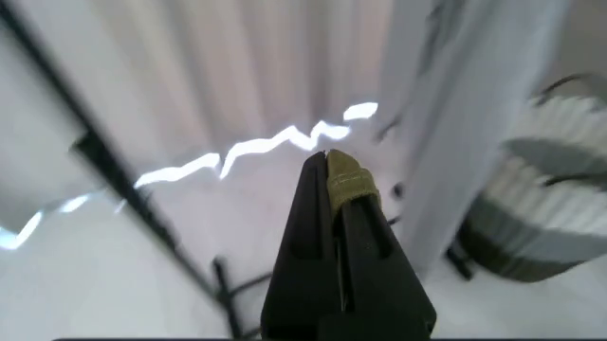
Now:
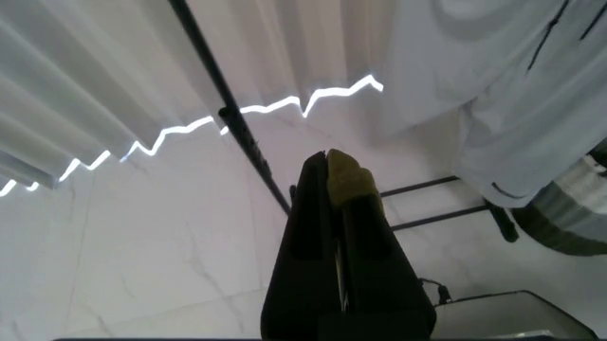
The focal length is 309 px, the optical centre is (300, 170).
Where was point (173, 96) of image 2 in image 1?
[45, 165]
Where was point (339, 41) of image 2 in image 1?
[251, 93]
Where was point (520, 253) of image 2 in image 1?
[479, 292]
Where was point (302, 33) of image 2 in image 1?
[209, 85]
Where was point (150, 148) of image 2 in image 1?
[10, 239]
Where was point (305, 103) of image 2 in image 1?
[223, 161]
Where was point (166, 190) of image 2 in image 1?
[30, 296]
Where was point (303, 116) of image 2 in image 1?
[220, 177]
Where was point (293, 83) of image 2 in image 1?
[204, 142]
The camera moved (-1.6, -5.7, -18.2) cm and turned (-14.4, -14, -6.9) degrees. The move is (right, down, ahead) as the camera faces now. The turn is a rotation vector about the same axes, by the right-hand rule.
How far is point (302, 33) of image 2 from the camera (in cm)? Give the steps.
Same point in image 1: (209, 85)
Lens distortion: small
Corrected for the turn = (209, 85) rotated by (14.4, 14, 6.9) degrees = (298, -8)
Parallax in y = -8 - 33 = -41 px
Pixels from centre = -8 - 170 = -178 px
Depth = (focal length * move down - pixels from centre * move ahead) / parallax = (309 * (-5.7) - (-178) * (-18.2)) / (-41) = (-1761.3 - 3239.6) / (-41) = -5000.9 / (-41) = 122.0 cm
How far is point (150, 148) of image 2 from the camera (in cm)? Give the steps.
Same point in image 1: (10, 239)
Lens distortion: too large to triangulate
Depth by eye ~ 152.3 cm
